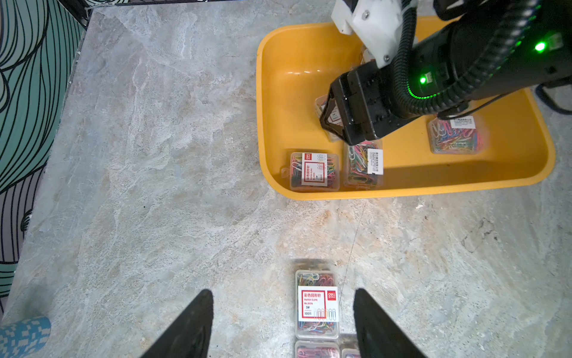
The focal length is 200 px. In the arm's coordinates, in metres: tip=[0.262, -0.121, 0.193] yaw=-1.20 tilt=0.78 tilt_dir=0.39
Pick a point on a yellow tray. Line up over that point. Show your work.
Yellow tray: at (304, 54)
Where the gripper would land: (284, 268)
Error right in the image ≈ 0.035 m
Error up in the image ≈ 0.308 m
Image right, in the arm's axes = (cos(yaw), sin(yaw)) = (cos(-1.20), sin(-1.20)) = (0.362, -0.932)
Image up, in the arm's axes = (-sin(yaw), cos(yaw)) = (0.932, 0.362)
Move = error right × image right + error up × image up = 0.035 × (0.362, -0.932) + 0.308 × (0.932, 0.362) = (0.300, 0.079) m
New position = tip + move = (0.262, -0.121) + (0.300, 0.079) = (0.562, -0.042) m
Distance to move = √(0.300² + 0.079²) = 0.310 m
Lined up before the move (within 0.02 m)? 0.310 ≥ 0.02, so no
